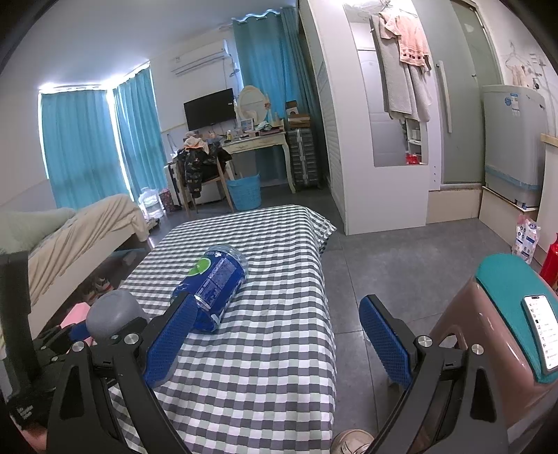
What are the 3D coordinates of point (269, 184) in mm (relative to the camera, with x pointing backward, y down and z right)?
(-2795, -650, -122)

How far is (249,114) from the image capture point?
2371 mm

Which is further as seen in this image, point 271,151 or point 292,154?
point 271,151

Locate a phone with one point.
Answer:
(542, 328)

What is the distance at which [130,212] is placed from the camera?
4.743ft

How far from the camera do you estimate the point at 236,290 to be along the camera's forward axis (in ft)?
0.891

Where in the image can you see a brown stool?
(495, 341)

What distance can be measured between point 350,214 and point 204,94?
251.3cm

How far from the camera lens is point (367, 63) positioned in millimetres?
869

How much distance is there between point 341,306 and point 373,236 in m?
0.626

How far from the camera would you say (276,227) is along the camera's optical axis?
47.1 centimetres

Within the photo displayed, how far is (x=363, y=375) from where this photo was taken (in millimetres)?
577

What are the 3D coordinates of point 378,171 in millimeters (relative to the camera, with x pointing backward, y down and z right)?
(-1150, -373, 592)

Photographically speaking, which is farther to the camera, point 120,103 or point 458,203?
point 120,103

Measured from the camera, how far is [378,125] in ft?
3.407

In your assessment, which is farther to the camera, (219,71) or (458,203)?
(219,71)

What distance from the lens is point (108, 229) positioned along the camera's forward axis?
48.11 inches

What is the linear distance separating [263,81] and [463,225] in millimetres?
2665

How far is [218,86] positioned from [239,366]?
3053mm
